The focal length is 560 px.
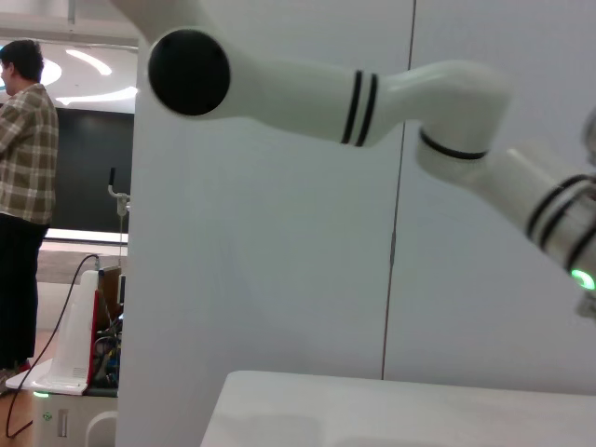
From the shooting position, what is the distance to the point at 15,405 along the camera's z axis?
2.21 metres

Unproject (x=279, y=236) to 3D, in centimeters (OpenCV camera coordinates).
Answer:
(-3.4, 1.4, 76.8)

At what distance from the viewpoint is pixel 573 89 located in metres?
0.74

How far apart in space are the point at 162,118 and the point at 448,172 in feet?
1.47

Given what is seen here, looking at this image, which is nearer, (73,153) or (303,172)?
(303,172)

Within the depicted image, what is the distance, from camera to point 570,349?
0.77m

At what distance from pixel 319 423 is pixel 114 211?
4438mm

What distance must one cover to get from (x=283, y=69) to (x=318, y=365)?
0.48 metres

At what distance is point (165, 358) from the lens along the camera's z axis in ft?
2.58

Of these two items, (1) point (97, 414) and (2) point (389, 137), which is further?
(1) point (97, 414)

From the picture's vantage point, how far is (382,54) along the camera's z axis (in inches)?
28.84

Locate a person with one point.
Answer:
[23, 186]

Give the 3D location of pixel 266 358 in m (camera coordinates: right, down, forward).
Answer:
(-0.052, 0.183, 0.779)

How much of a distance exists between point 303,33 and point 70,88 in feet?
13.33

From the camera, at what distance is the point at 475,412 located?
2.178ft

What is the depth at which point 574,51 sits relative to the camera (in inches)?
28.87

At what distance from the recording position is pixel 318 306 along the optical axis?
0.77 meters
